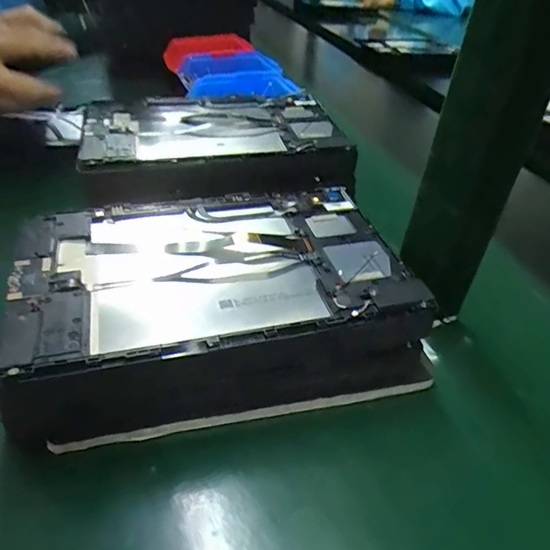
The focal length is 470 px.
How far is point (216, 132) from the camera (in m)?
0.46
